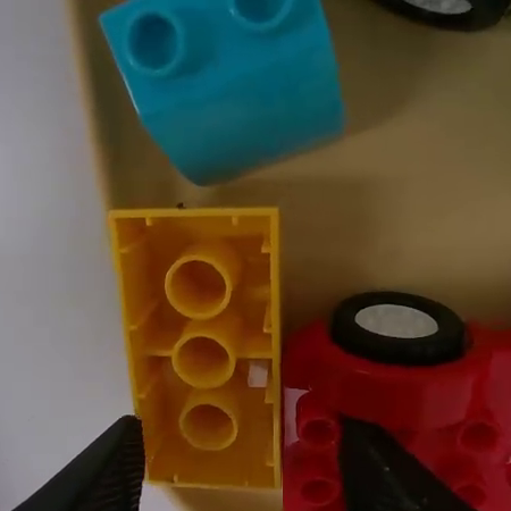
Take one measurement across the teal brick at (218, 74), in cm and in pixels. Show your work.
True size ≈ 3.3 cm
Edge pixels: (134, 106), (329, 33)
Size in the image = √((329 − 134)² + (106 − 33)²) = 208 px
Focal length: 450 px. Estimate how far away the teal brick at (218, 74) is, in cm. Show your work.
Distance = focal length × true size ÷ size in the image = 450 × 3.3 ÷ 208 = 7.1 cm
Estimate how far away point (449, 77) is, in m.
0.09
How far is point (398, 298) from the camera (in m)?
0.10
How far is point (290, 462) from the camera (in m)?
0.09
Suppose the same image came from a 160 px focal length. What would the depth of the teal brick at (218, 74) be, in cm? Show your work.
Distance = focal length × true size ÷ size in the image = 160 × 3.3 ÷ 208 = 2.5 cm
